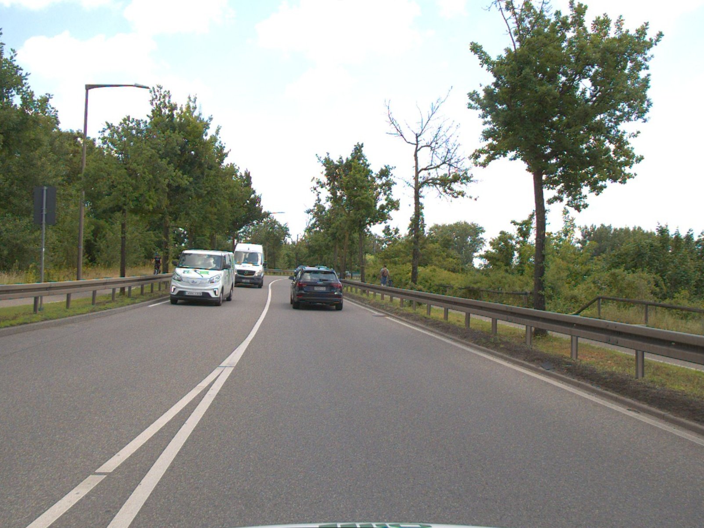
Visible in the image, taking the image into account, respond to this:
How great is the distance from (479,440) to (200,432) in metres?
2.52

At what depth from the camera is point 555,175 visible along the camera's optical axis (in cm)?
1531

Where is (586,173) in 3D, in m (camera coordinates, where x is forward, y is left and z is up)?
(15.50, -5.07, 1.88)

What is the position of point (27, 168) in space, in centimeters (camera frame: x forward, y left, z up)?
(3062, 1412, 396)

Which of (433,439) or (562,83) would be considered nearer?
(433,439)

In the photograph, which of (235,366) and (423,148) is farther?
(423,148)

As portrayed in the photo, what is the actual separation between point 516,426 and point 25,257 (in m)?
28.1

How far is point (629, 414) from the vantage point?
7607 millimetres

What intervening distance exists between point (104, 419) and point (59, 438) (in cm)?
81

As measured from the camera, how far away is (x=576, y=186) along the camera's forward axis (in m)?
15.5

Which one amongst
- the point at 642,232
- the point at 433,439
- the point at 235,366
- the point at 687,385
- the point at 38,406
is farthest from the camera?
the point at 642,232

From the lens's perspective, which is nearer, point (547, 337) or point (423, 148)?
point (547, 337)

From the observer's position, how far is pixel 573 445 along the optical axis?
629 cm

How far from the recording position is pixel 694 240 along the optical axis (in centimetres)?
2394

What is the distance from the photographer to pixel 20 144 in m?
14.5

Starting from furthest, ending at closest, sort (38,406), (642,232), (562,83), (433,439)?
(642,232) → (562,83) → (38,406) → (433,439)

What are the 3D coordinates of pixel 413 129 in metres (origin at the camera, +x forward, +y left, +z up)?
(27.48, -2.38, 4.94)

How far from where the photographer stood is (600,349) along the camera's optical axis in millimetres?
13178

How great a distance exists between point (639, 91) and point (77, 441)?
11.2 metres

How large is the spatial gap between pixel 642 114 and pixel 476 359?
18.5 feet

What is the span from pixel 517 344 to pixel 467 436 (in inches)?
269

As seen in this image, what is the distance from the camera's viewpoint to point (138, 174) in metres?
25.9

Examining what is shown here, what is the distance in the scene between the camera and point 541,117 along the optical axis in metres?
14.6
